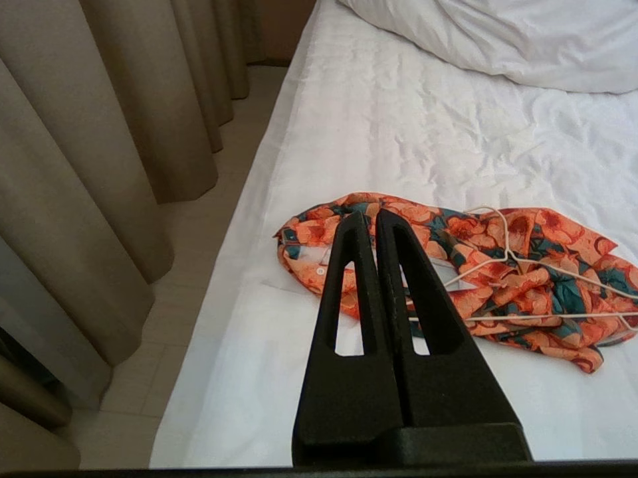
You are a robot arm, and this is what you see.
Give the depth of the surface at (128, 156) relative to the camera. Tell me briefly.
Estimated at 98.5 cm.

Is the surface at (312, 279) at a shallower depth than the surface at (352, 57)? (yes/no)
Yes.

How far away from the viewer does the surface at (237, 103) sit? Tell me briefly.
209.6 cm, roughly.

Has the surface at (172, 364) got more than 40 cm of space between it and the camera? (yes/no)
Yes.

